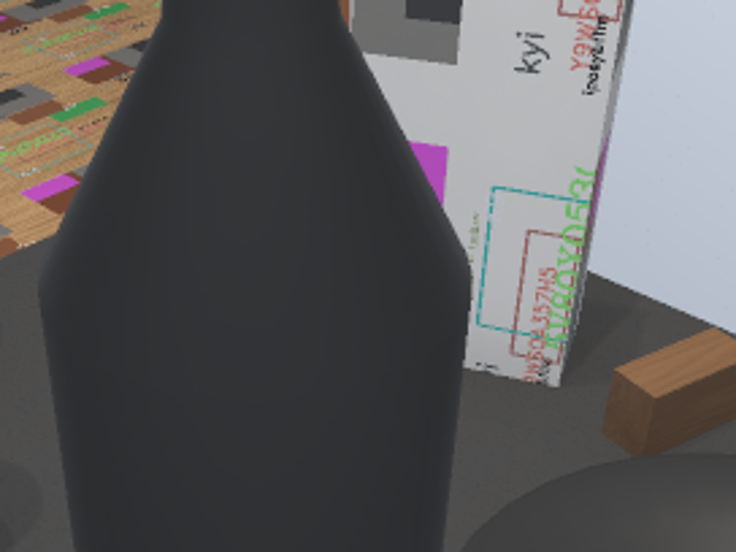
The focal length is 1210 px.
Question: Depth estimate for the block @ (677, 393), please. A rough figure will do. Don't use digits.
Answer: fifty-four centimetres

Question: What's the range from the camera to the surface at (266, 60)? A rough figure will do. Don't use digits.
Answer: twenty centimetres

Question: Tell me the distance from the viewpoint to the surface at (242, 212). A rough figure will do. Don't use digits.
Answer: twenty-one centimetres

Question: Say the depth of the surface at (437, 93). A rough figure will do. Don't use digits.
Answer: fifty-four centimetres

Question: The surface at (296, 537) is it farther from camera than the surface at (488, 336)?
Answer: no

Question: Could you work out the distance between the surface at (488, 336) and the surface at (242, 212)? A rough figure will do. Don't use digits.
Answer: forty centimetres

